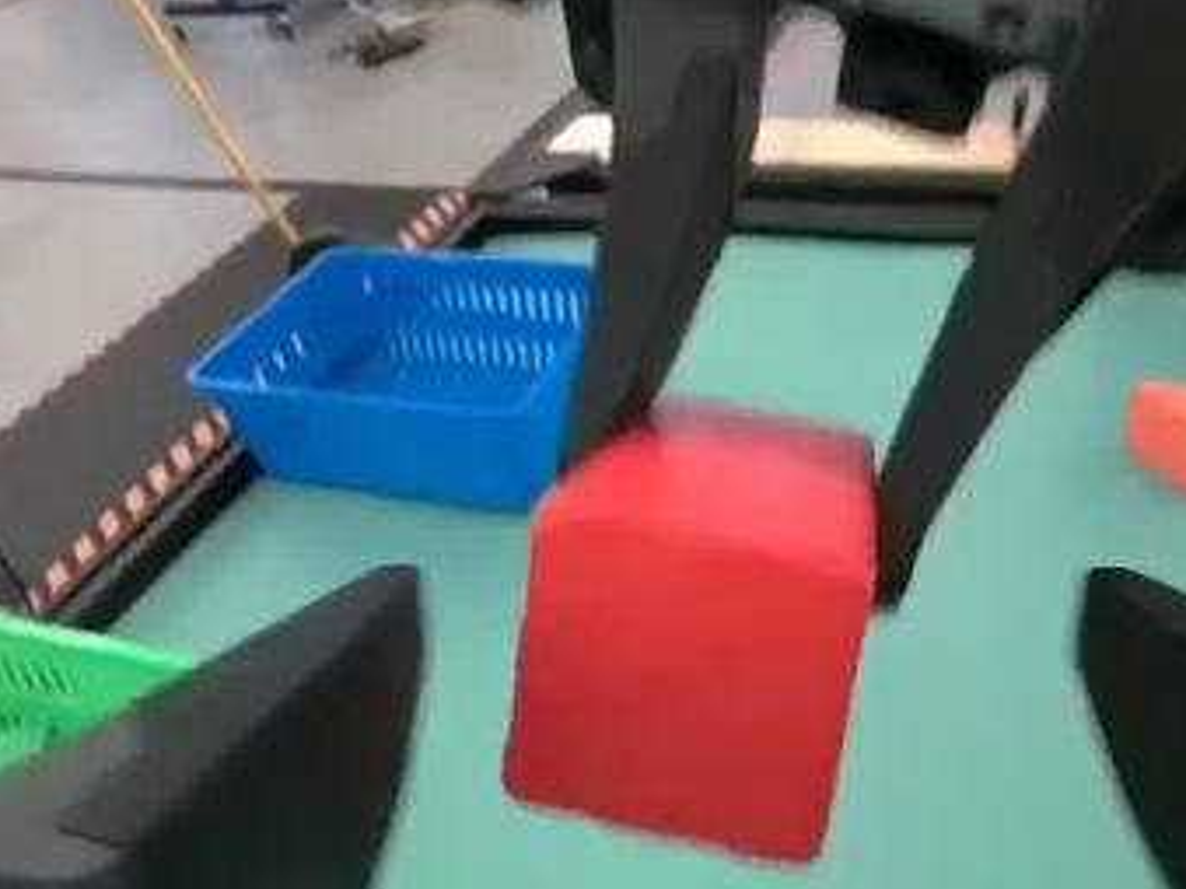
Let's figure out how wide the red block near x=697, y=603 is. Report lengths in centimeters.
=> 3.4 cm
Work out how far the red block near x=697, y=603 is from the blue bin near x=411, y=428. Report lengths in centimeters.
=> 33.0 cm
